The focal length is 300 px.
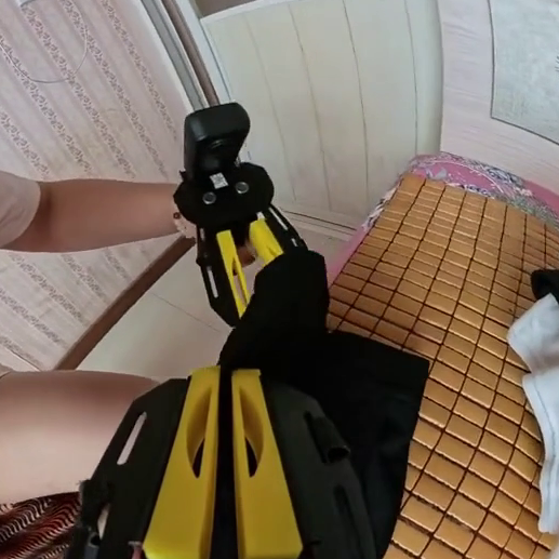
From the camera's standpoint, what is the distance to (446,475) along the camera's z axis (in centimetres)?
19.8

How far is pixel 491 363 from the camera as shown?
10.19 inches

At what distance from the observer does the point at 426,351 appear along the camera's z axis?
27.8 centimetres

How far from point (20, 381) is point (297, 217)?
3.471ft

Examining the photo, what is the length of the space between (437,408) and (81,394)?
0.342 metres

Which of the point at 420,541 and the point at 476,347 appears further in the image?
the point at 476,347

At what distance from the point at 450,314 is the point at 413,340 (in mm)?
57

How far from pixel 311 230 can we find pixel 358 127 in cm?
45.6

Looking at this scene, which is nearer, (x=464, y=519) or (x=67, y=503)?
(x=464, y=519)

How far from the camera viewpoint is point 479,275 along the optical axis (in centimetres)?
33.7

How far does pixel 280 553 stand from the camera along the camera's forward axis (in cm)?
4.5

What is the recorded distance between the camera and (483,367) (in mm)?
259

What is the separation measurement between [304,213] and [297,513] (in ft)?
3.734

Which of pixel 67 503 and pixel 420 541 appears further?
pixel 67 503

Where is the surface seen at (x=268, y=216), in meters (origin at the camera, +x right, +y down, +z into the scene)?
(-0.007, -0.049, 0.238)

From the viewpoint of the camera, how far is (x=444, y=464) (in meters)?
0.204

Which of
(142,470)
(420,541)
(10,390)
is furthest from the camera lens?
(10,390)

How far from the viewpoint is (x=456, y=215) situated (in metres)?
0.415

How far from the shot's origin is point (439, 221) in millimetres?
409

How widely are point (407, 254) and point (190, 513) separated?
37.5 cm

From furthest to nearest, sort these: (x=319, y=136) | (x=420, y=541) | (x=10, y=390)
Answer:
(x=319, y=136), (x=10, y=390), (x=420, y=541)

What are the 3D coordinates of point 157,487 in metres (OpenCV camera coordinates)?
(-0.028, 0.048, 0.055)

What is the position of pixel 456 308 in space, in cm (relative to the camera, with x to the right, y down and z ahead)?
(19.4, 2.0, 30.8)
